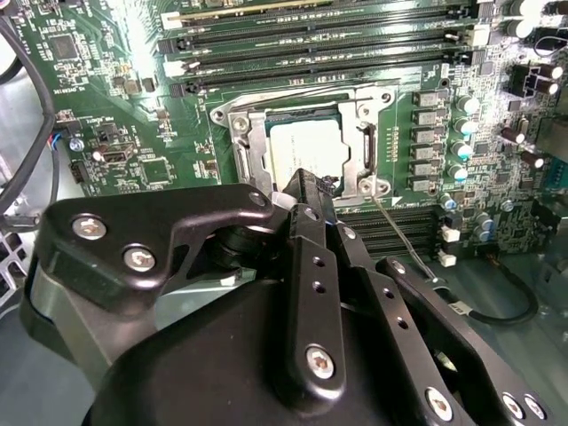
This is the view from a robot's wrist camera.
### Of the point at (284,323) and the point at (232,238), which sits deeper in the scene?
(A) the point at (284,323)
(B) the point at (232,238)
(B)

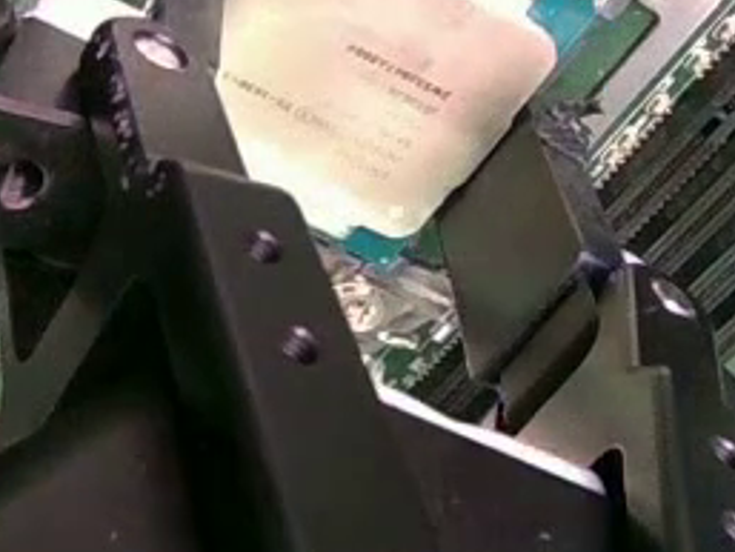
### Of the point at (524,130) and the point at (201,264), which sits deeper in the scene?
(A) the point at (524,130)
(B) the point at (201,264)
(A)

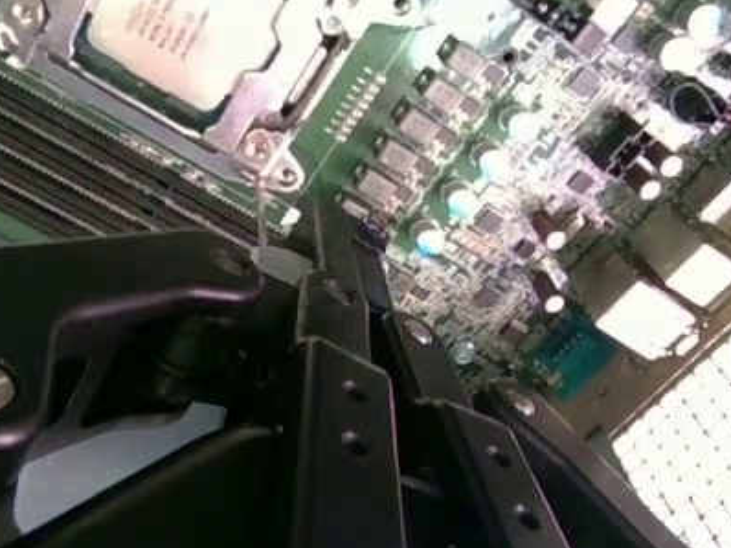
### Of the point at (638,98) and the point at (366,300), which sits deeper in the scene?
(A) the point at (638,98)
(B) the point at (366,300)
(A)

